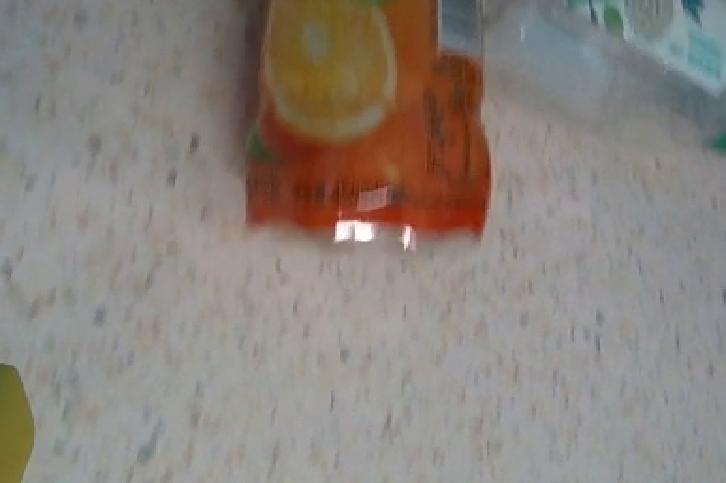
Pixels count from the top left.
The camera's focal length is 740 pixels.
**You're looking through the wrist camera. How would you move to aim straight at the orange juice bottle at (x=371, y=64)?**
0.5 cm left and 1.0 cm up

**how far till the fingertips are even with the orange juice bottle at (x=371, y=64)**
9.4 cm

